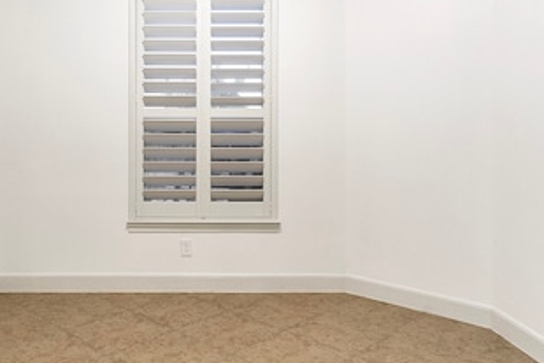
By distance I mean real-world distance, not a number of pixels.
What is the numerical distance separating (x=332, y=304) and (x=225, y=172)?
1.14 m

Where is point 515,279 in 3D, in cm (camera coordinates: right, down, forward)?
(131, 51, 301)

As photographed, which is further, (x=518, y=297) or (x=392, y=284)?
(x=392, y=284)

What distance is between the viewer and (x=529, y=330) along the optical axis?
2.89 meters

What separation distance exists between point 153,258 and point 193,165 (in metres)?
0.73

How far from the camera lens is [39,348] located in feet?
8.81

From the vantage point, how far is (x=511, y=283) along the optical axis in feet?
9.96

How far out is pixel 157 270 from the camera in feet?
11.9

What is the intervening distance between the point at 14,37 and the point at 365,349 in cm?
303

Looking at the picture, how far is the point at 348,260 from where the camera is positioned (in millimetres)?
3746

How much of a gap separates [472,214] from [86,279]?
2.60 m

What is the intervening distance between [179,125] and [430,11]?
1831 millimetres

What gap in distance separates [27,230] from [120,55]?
1.42 meters

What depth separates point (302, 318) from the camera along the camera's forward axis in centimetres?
326

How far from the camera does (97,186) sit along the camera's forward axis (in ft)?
11.5

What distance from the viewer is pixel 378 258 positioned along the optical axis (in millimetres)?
3620

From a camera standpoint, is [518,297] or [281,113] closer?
[518,297]

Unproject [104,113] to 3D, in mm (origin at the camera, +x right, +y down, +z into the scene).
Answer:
(-1208, -494, 3447)

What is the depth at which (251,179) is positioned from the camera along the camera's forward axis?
3.62 m

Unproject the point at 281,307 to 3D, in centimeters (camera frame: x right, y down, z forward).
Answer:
(4, 80, 343)
